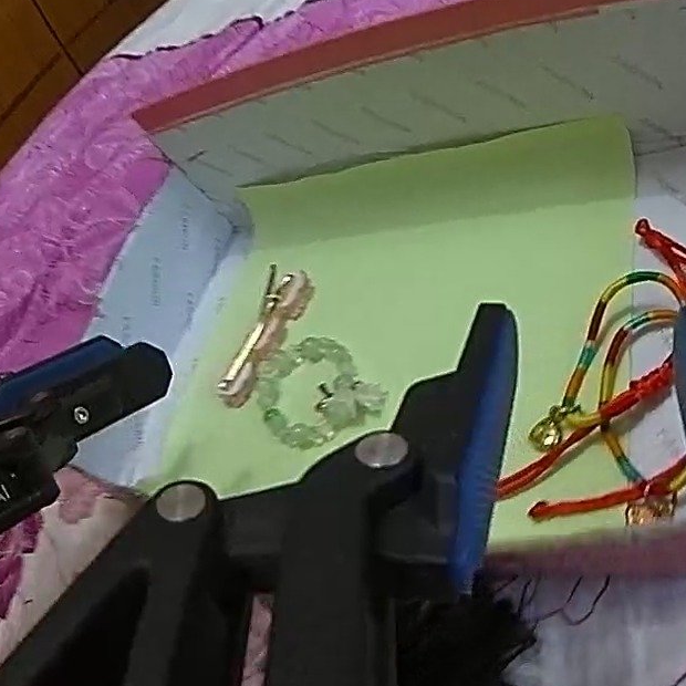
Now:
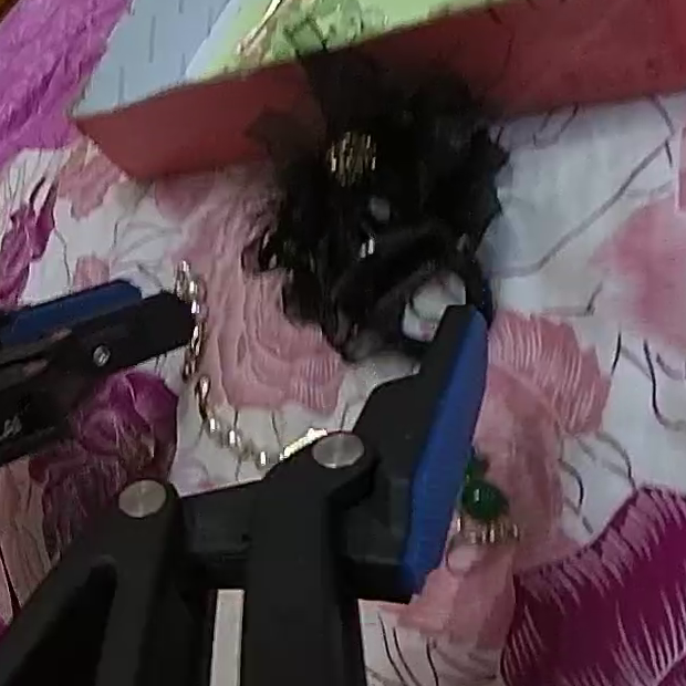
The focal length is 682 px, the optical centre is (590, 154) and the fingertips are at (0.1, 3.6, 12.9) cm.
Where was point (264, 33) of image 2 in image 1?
[248, 370]
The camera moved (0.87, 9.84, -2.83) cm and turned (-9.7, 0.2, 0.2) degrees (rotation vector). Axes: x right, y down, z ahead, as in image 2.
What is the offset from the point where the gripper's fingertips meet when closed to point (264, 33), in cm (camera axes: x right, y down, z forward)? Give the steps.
Same point in image 1: (248, 370)
Lens distortion: too large to triangulate
Depth by eye ≈ 27.4 cm
Right of the camera ≈ -14.4 cm
Down from the camera ≈ -5.3 cm
Offset = (right, down, depth) - fingertips = (-14.4, -5.3, 27.4) - (0.1, 3.6, 12.9) = (-14.5, -8.9, 14.5) cm
Would the fingertips close on that exact spot? no
